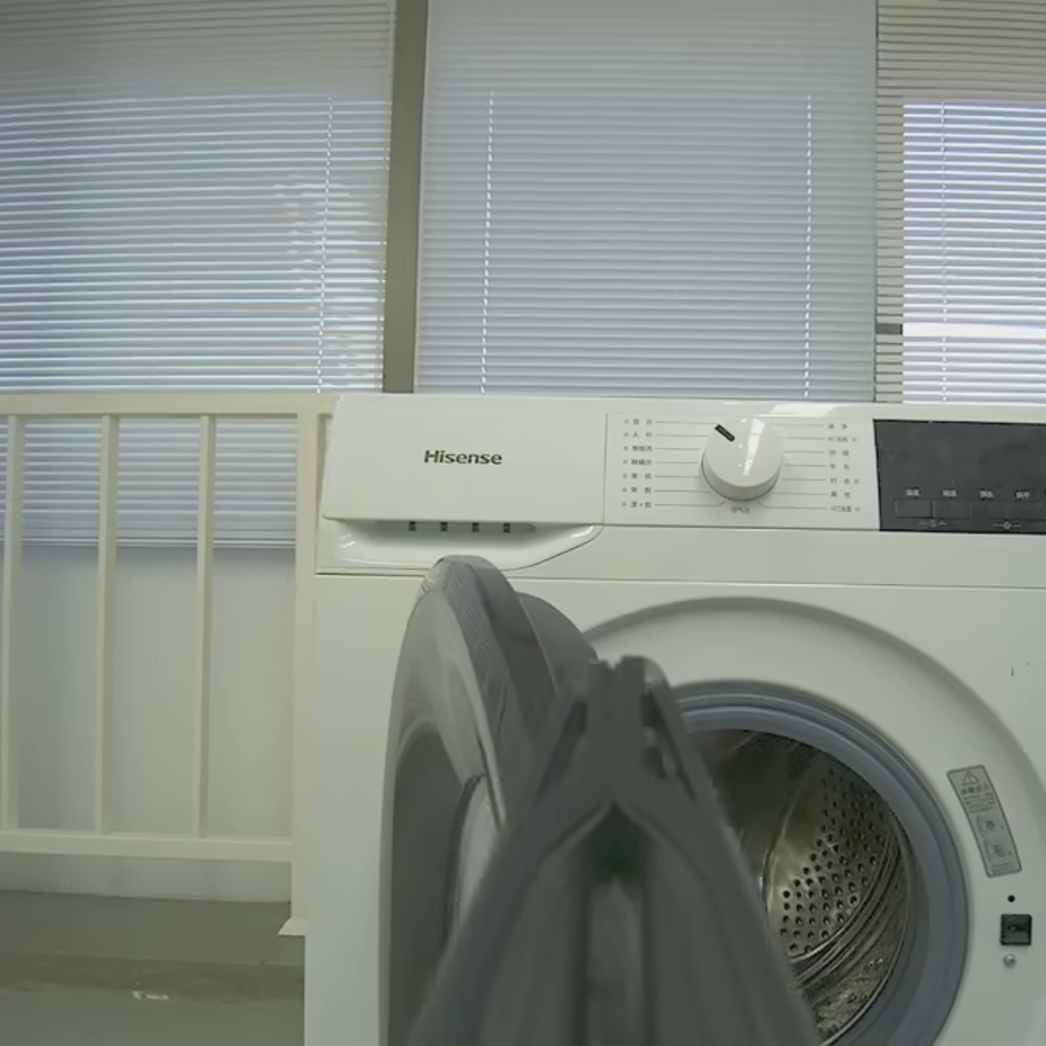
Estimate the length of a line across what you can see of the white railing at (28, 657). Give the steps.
Actual size ≈ 71.4 cm
Opposite edges: (26, 852), (31, 393)
Apparent size = √((31 - 26)² + (852 - 393)²) = 459 px
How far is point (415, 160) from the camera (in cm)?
136.1
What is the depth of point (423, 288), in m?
1.372
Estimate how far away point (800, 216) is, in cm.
135.6
